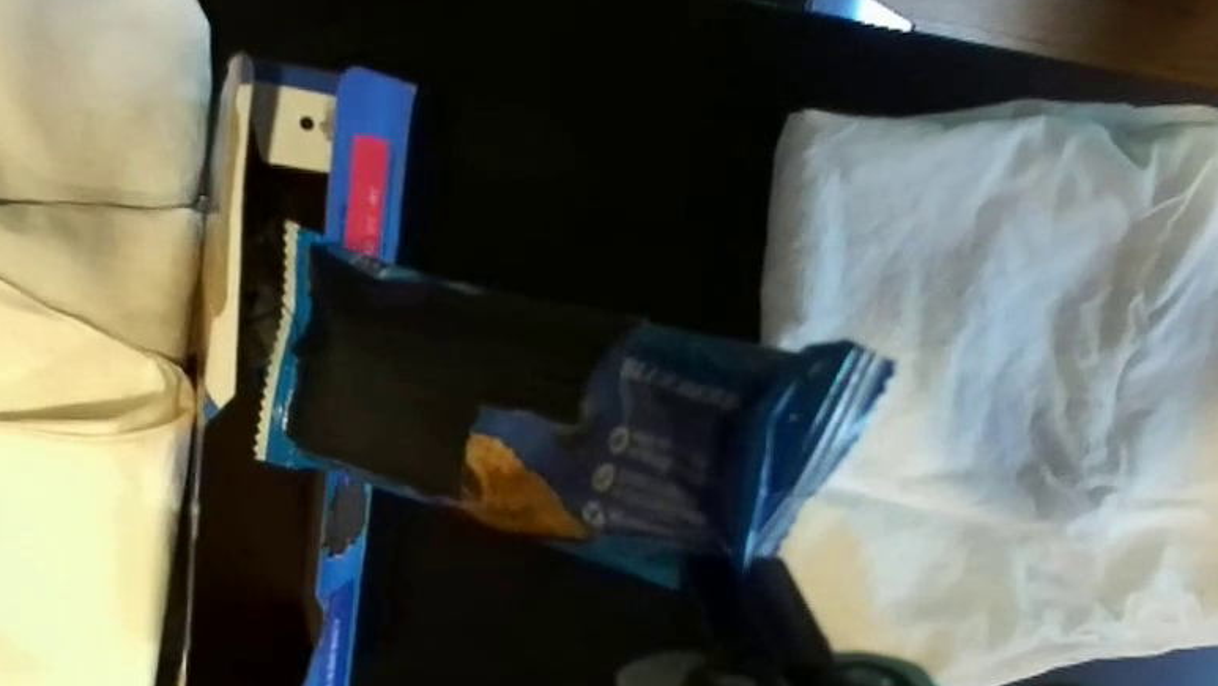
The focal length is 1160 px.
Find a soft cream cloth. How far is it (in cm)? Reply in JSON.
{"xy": [1130, 275], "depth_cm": 50.2}
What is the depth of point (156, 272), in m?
0.366
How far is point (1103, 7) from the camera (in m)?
1.369
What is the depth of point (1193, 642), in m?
0.569
